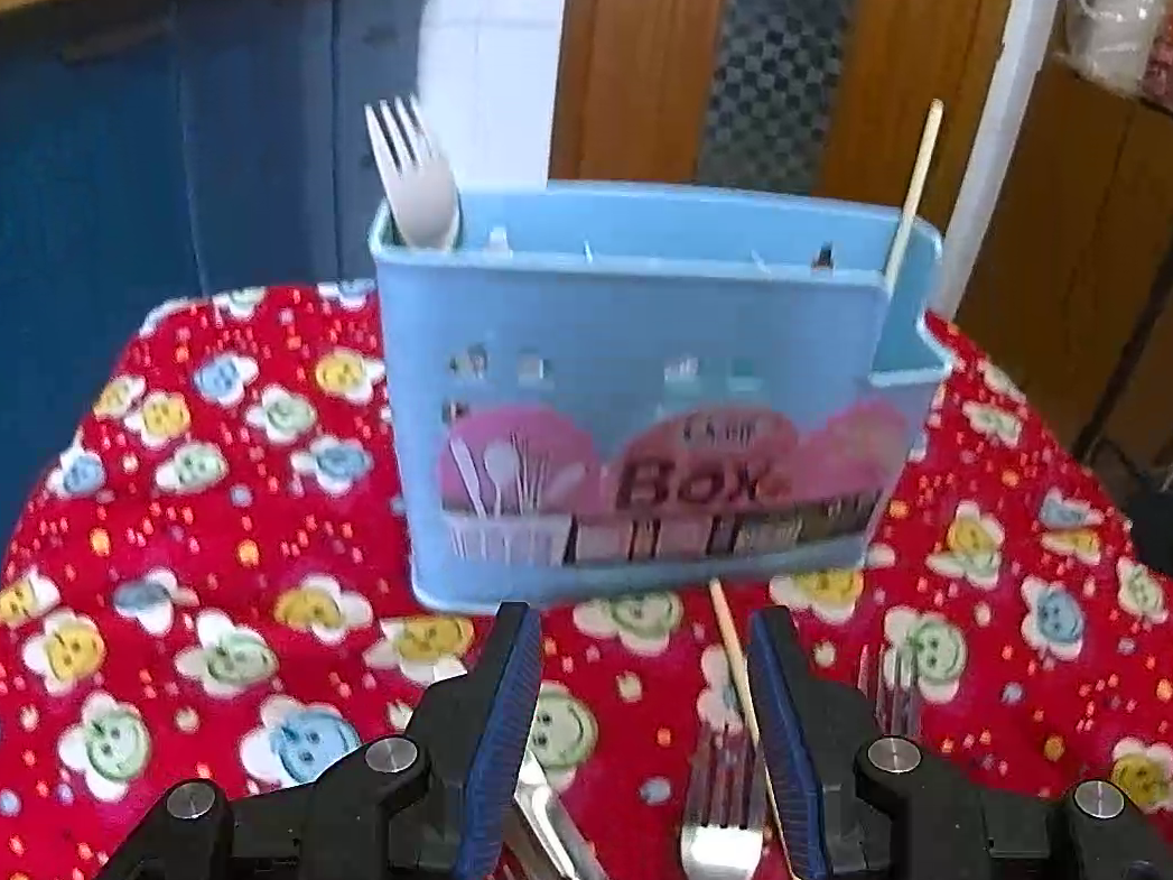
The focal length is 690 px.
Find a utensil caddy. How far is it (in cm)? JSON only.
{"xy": [636, 397], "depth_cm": 19.7}
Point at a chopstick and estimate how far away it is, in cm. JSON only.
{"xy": [723, 614], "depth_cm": 24.1}
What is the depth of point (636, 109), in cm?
126.1
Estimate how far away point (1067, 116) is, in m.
0.95
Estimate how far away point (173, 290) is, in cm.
62.2
